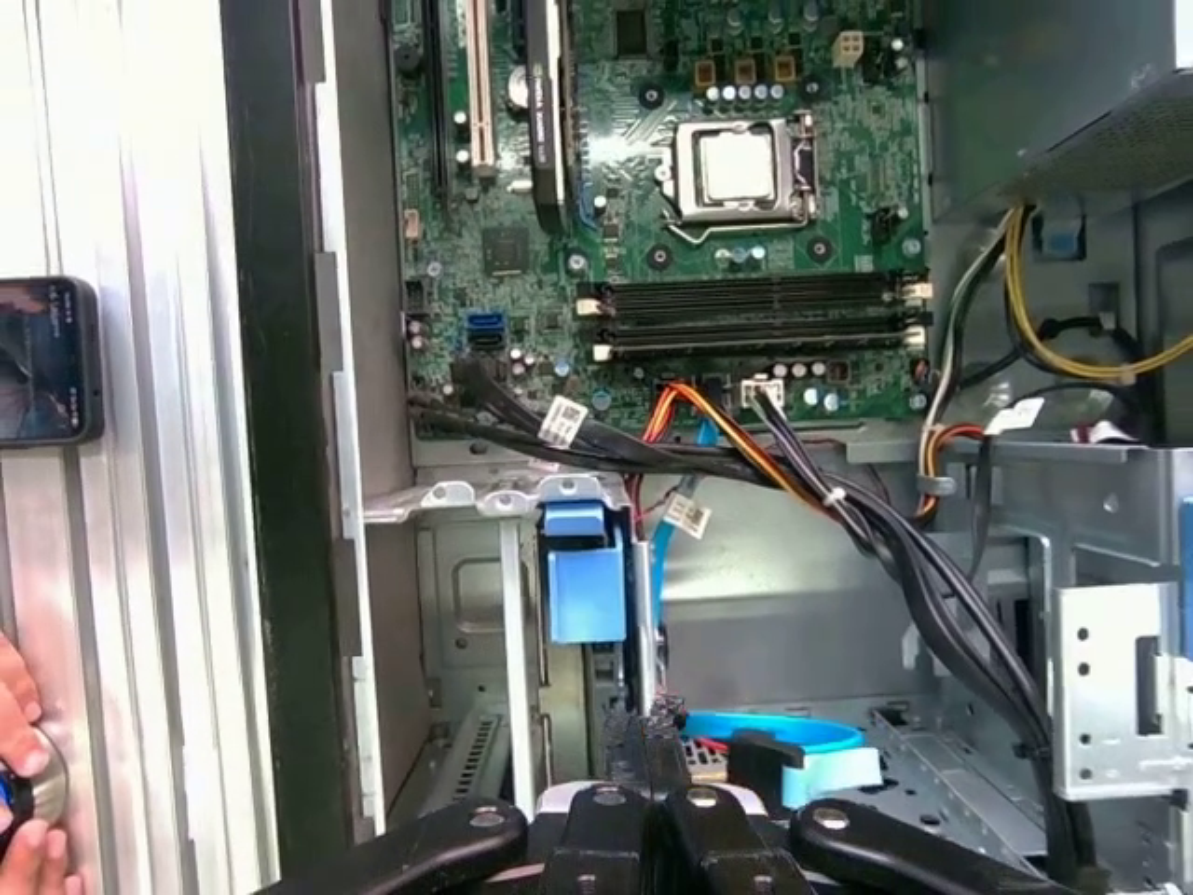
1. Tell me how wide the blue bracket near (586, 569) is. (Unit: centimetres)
Approximately 2.1 centimetres
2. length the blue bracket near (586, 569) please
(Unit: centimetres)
Approximately 4.0 centimetres
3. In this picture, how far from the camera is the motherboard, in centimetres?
Approximately 34.1 centimetres
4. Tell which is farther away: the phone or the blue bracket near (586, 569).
The phone
